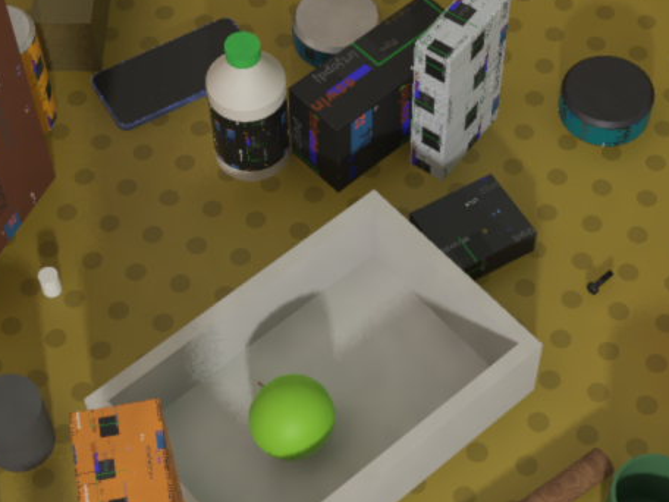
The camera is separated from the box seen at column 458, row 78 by 130 cm.
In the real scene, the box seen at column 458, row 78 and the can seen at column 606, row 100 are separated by 18 cm, point to point.
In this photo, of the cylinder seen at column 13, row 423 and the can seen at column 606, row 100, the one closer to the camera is the cylinder.
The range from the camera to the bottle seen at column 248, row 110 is 132 cm.
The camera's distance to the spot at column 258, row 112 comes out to 132 cm.
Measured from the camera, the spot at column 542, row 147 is 142 cm away.
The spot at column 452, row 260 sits 132 cm from the camera.
